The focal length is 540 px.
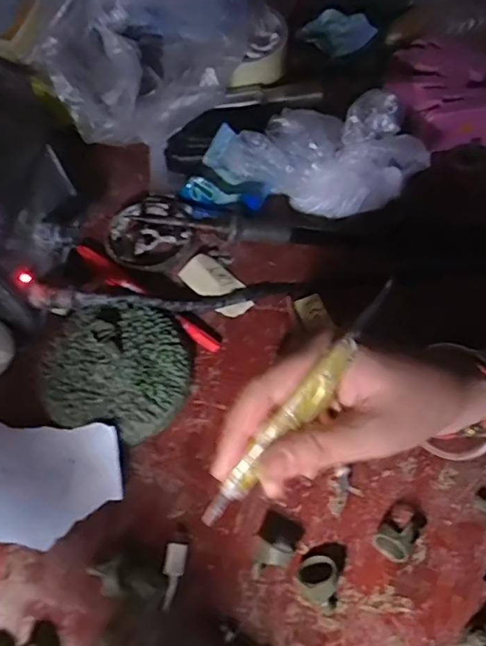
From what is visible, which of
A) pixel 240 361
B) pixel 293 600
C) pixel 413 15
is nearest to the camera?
pixel 293 600

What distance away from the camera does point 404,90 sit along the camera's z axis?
476 mm

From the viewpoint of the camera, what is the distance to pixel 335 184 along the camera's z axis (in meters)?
0.442

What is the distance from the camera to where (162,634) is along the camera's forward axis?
0.305 meters

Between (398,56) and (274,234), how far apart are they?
0.697 feet

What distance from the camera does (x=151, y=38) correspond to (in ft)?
1.605

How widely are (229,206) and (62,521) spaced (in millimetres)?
264

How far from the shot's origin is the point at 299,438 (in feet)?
0.839

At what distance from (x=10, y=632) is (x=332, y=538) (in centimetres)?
20.4

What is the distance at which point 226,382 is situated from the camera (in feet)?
1.301

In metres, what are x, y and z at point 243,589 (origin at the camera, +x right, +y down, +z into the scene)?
(0.000, 0.165, 0.331)

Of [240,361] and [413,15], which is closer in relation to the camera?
[240,361]

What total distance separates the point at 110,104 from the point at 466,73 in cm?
30.4

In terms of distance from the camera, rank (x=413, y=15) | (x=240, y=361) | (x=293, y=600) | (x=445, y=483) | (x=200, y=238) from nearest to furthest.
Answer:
(x=293, y=600) → (x=445, y=483) → (x=240, y=361) → (x=200, y=238) → (x=413, y=15)

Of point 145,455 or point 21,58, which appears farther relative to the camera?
point 21,58

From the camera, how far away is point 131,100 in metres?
0.460

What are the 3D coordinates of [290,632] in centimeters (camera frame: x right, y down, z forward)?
(2.9, 18.6, 32.0)

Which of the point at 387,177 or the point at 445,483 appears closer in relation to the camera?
the point at 445,483

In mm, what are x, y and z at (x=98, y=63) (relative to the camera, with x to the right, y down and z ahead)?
(-123, -221, 471)

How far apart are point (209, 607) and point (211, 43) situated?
1.383 feet

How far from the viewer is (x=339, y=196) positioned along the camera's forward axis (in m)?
0.450

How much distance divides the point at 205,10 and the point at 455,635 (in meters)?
0.471

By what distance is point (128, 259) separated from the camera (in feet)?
1.407
